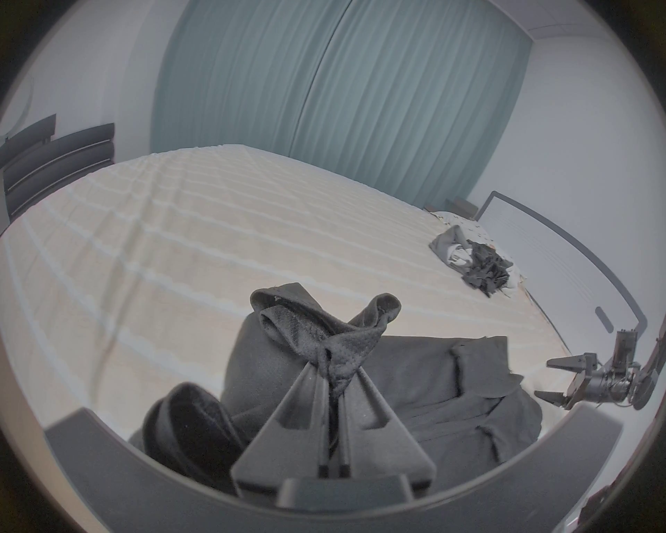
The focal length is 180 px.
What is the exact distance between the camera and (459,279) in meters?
0.465

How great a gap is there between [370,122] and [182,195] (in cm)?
146.7

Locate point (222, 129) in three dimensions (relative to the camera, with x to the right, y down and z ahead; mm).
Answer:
(-962, -1211, 1197)

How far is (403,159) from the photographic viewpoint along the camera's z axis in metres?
1.336

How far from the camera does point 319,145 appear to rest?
51.56 inches

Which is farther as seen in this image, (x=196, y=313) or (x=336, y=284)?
(x=336, y=284)

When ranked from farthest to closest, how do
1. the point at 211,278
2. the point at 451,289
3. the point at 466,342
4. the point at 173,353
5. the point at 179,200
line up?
the point at 451,289 > the point at 179,200 > the point at 466,342 > the point at 211,278 > the point at 173,353

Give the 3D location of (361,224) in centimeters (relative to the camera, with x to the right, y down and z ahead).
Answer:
(8.6, -12.1, 50.7)

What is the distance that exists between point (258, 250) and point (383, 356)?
0.227m

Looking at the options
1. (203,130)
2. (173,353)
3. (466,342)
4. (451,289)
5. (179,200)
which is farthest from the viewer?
(203,130)

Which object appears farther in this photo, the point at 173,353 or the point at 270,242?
the point at 270,242

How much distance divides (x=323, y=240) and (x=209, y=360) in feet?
0.908

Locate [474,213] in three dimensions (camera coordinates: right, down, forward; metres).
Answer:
(1.260, -0.468, 1.300)

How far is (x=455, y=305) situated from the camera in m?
0.345

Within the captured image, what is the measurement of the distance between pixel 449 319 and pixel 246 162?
2.872 ft

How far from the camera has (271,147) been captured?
1.319 metres

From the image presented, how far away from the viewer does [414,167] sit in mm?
1369

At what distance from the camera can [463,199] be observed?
1.497 meters

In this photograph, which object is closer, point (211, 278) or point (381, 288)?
point (211, 278)

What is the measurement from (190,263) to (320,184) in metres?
0.645

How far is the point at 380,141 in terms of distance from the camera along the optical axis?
4.153ft

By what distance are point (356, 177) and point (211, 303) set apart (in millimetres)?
1559

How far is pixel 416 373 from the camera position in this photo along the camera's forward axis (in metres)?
0.184
